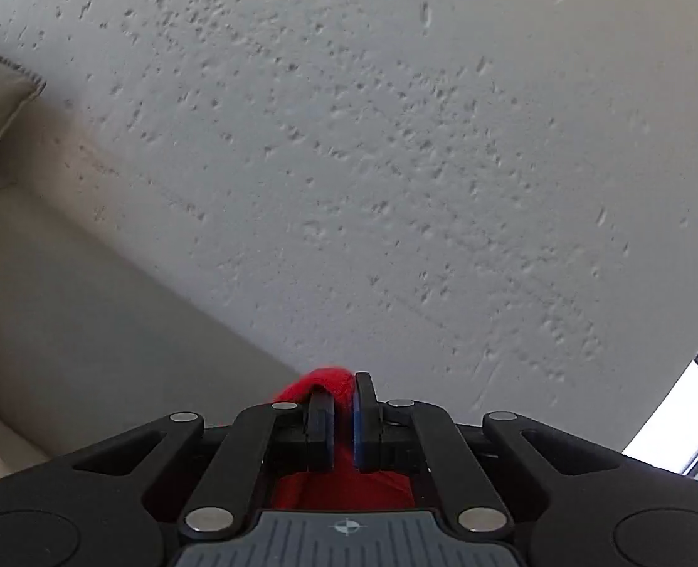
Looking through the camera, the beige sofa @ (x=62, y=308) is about 0.560 meters away.
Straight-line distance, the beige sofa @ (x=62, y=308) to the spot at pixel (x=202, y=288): 0.219 meters.
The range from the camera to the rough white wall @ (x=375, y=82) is 0.624 meters.
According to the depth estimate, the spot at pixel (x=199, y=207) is 0.660 meters from the camera.
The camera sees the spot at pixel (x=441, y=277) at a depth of 0.698 meters.
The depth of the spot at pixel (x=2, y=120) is 0.510 meters.
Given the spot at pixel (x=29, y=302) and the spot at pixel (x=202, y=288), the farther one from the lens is the spot at pixel (x=202, y=288).
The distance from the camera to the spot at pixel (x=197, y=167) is 0.645 meters.
